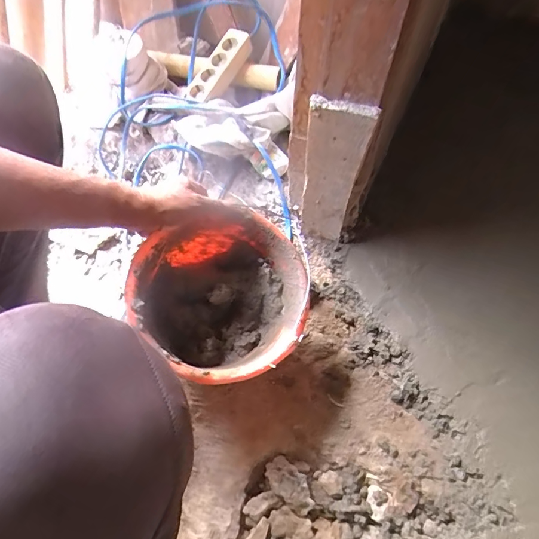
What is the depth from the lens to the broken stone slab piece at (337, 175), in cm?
64.6
